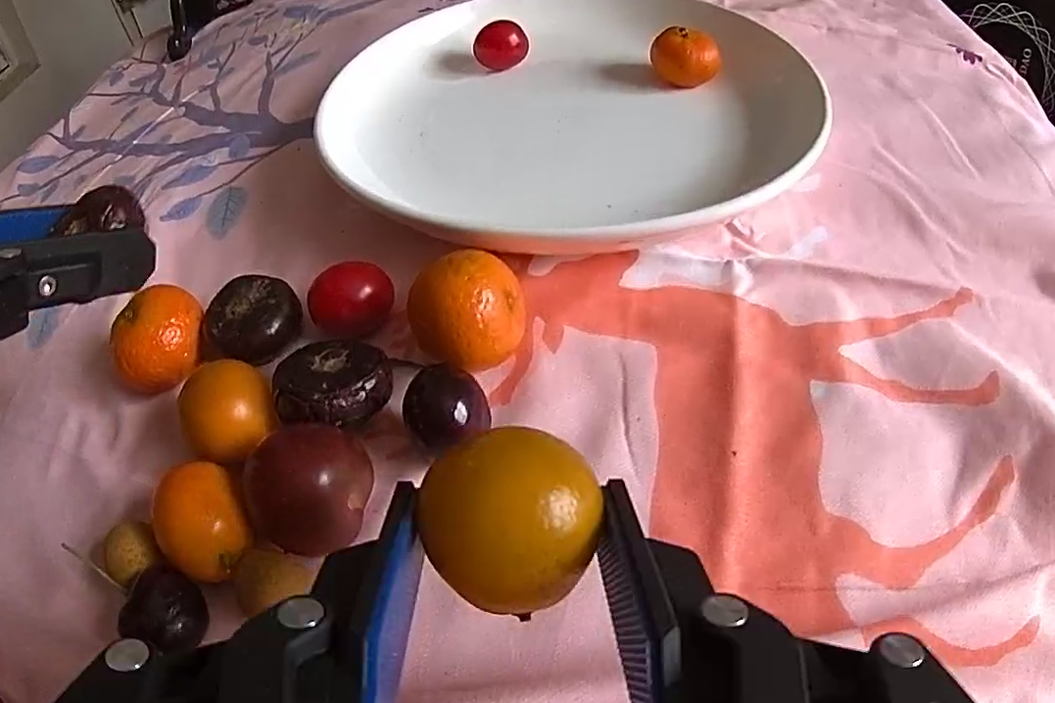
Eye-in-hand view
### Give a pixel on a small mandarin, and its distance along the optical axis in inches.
[685, 58], 11.2 inches

